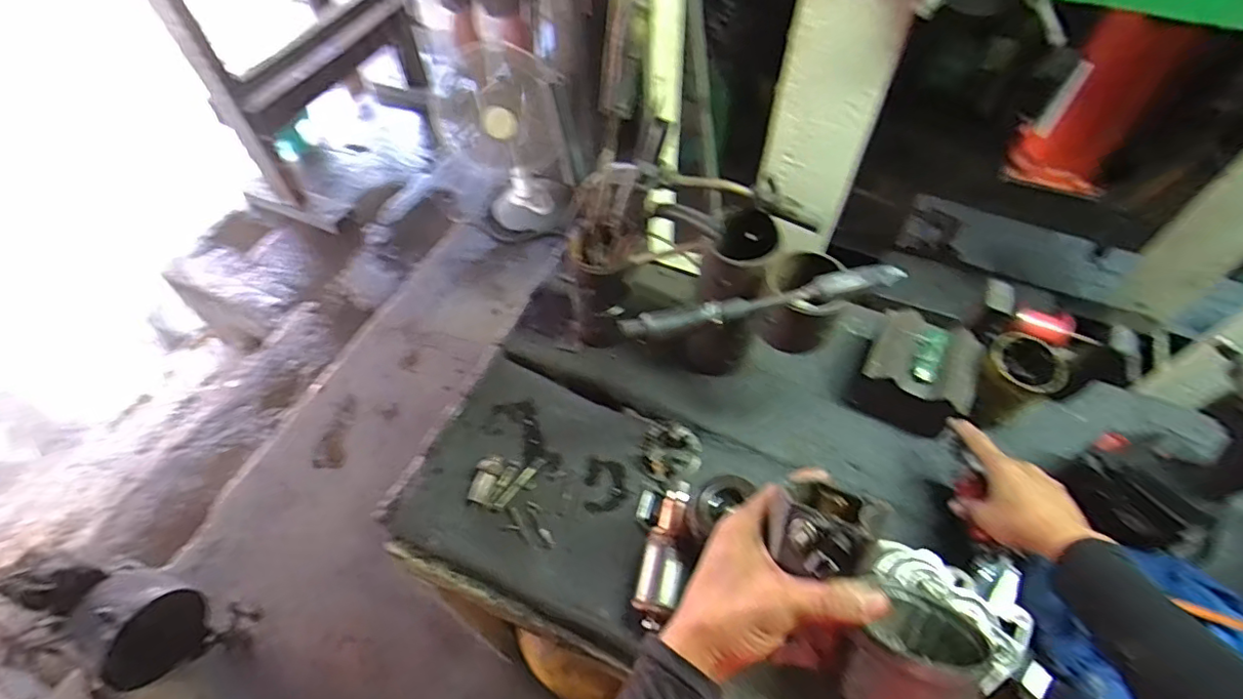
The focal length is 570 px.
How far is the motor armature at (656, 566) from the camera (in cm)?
65.7
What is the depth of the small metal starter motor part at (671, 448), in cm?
73.7
